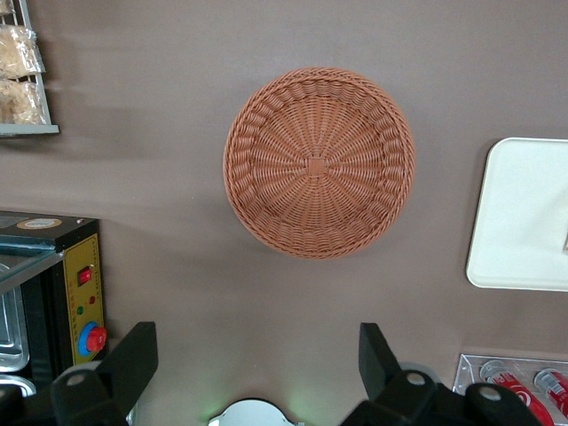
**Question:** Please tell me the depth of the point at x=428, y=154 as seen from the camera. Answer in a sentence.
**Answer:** Relative to the camera, the point at x=428, y=154 sits at a depth of 22.4 inches.

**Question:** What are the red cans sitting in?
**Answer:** The red cans are in a clear container.

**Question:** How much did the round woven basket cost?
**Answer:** Can't tell from the photo.

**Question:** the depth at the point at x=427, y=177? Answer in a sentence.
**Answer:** The distance from the camera to the point at x=427, y=177 is 22.7 inches.

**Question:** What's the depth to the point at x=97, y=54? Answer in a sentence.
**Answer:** Looking through the camera, the point at x=97, y=54 is about 21.5 inches away.

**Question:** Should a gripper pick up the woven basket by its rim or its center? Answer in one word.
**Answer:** Rim

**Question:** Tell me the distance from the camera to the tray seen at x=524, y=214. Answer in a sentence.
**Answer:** The distance between the lens and the tray seen at x=524, y=214 is 23.1 inches.

